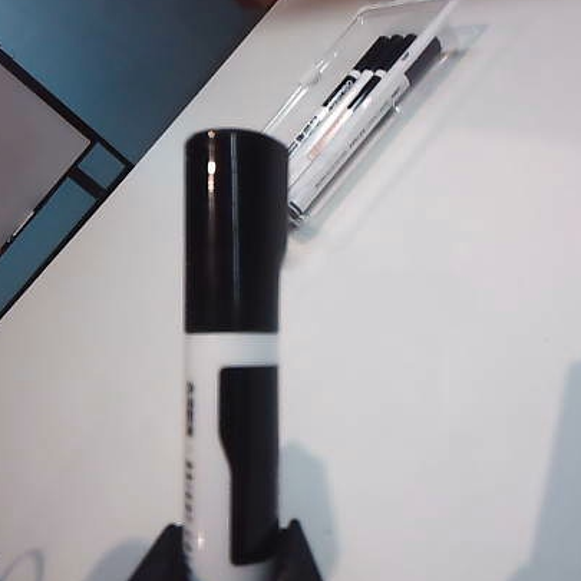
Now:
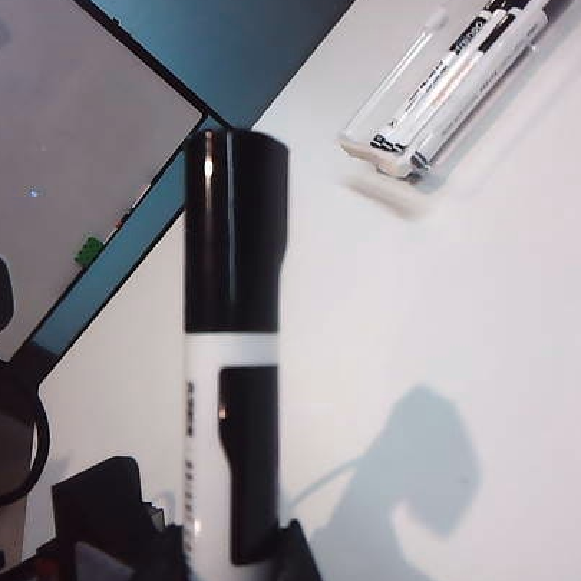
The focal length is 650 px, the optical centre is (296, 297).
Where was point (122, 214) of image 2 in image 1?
[2, 242]
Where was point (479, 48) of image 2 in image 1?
[349, 105]
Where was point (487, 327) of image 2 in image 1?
[353, 376]
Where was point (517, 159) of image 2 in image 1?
[382, 214]
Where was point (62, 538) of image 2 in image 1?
moved
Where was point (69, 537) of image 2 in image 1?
moved
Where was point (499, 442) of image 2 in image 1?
[363, 489]
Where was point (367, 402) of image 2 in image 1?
hidden
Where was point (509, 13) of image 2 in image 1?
[376, 75]
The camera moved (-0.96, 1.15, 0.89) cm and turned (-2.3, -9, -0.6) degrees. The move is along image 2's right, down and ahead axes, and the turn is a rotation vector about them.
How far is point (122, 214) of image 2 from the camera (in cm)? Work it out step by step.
Match in image 1: (2, 242)
Lens distortion: small
With the camera's turn undone = (2, 242) rotated by (2.3, 9, 0.6) degrees = (117, 217)
Parallax in x = 117 - 122 = -5 px, too small to triangulate
Depth ≈ 240.5 cm
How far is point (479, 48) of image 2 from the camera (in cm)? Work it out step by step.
Match in image 1: (349, 105)
Lens distortion: small
With the camera's turn undone = (349, 105) rotated by (2.3, 9, 0.6) degrees = (458, 72)
Parallax in y = 72 - 48 = 24 px
Pixels from centre = 72 - 297 = -225 px
Depth = (focal length · move down - pixels from centre · move ahead) / parallax = (650 · 1.15 - (-225) · 0.89) / 24 = (747.5 - (-200.25)) / 24 = 947.75 / 24 = 39.5 cm
